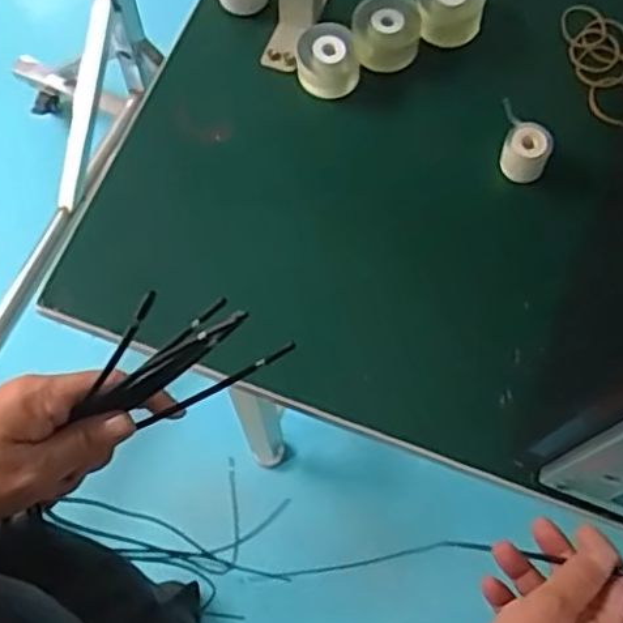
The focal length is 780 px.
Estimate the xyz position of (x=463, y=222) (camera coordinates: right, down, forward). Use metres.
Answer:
(0.118, -0.069, 0.607)

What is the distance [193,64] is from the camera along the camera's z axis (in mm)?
650

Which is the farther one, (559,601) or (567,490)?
(567,490)

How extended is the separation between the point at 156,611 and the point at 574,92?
50.7 cm

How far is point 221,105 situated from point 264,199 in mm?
89

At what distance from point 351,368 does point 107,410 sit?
0.738ft

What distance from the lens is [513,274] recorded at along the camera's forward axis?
0.582m

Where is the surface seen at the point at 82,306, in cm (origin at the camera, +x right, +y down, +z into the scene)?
(-17.1, -0.4, 59.1)

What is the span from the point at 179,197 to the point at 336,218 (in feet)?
0.396

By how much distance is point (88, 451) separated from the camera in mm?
388

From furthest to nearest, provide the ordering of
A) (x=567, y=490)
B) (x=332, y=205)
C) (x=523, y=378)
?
(x=332, y=205) → (x=523, y=378) → (x=567, y=490)

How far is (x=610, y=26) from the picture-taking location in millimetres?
668

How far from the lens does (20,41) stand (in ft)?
5.729

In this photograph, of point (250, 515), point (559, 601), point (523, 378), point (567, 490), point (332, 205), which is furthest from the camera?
point (250, 515)

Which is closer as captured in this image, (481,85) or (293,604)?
(481,85)

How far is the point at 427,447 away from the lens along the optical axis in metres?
0.549

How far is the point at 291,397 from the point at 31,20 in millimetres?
1477

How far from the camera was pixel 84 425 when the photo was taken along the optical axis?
39.1 cm

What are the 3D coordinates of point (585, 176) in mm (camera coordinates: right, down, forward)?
(211, -104, 601)

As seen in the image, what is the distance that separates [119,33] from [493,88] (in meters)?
0.731

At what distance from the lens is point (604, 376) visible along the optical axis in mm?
536

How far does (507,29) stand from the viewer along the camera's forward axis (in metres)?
0.675

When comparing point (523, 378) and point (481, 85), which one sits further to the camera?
point (481, 85)
